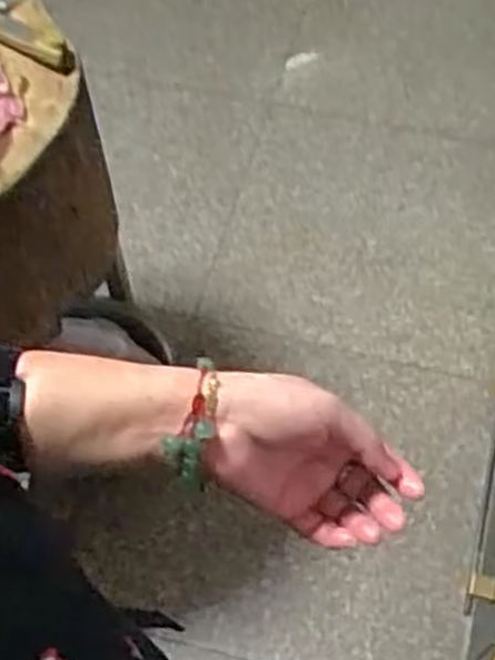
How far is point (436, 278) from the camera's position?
1807 millimetres

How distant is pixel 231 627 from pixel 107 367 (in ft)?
3.34

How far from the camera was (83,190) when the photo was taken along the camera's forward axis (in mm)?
975

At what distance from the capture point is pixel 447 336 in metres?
1.70

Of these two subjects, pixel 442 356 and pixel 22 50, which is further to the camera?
pixel 442 356

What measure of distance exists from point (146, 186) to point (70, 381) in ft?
5.06

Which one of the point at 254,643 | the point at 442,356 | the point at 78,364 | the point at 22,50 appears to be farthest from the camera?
the point at 442,356

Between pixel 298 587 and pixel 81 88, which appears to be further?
pixel 298 587

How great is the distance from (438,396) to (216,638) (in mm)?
598

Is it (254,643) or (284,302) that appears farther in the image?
(284,302)

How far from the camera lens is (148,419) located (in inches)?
19.24

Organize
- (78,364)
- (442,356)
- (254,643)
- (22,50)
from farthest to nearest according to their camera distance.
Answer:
(442,356) → (254,643) → (22,50) → (78,364)

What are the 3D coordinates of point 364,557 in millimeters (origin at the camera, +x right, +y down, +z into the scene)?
(198, 384, 1470)

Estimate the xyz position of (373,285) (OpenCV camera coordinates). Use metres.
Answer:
(0.255, -0.090, 1.792)

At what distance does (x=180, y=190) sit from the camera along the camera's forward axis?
1.95 m

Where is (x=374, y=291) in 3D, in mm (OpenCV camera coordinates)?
(257, -78, 1784)

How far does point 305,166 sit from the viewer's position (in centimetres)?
199.4

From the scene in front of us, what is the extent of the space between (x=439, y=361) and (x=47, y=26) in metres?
0.98

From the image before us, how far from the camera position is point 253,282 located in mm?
1815

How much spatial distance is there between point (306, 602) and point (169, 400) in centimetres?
103.9

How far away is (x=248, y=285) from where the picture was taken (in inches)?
71.33

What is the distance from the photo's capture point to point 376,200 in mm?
1924

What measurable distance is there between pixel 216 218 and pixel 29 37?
946mm
